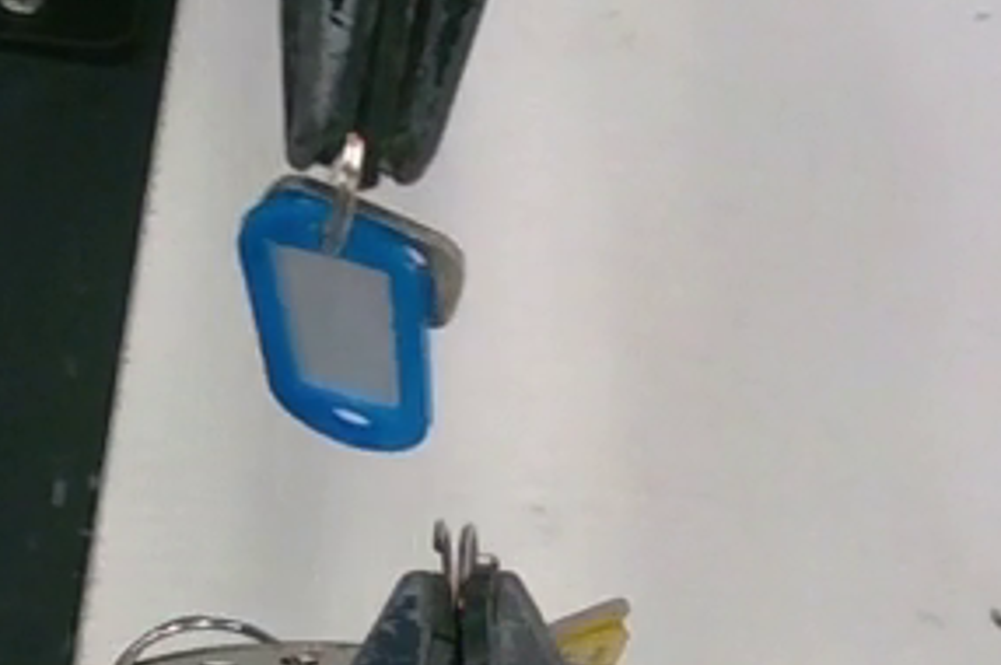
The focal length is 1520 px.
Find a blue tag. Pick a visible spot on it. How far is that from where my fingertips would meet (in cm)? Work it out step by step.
Where the fingertips would meet: at (461, 611), depth ≈ 14.9 cm
Blue tag: at (344, 295), depth ≈ 16.6 cm
Forward = object depth − fingertip depth = 16.6 − 14.9 = 1.7 cm
Right of the fingertips ≈ -1.3 cm
Down from the fingertips ≈ -3.2 cm
Distance = √(forward² + right² + down²) = √(1.7² + (-1.3)² + (-3.2)²) = 3.8 cm
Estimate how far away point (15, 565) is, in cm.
38.9
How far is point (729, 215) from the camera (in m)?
0.47
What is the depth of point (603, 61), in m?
0.49
